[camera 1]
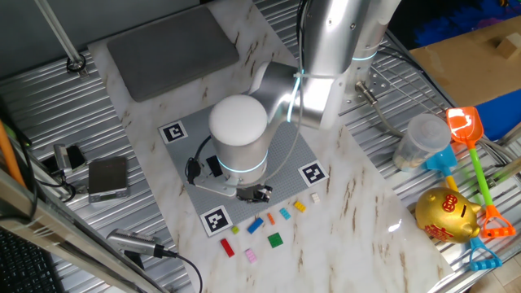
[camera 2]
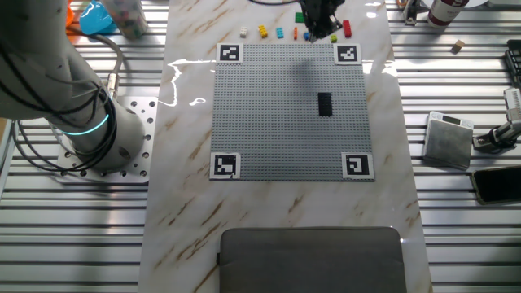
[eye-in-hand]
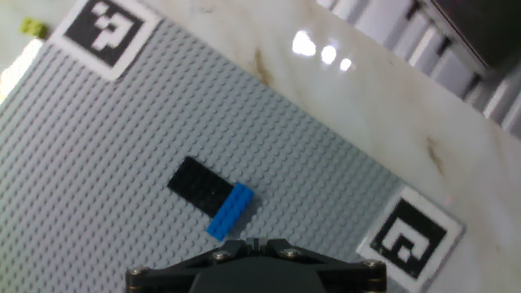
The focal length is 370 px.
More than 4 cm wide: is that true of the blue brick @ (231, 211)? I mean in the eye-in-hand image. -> no
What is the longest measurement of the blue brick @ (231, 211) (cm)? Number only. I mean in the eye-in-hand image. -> 4.9
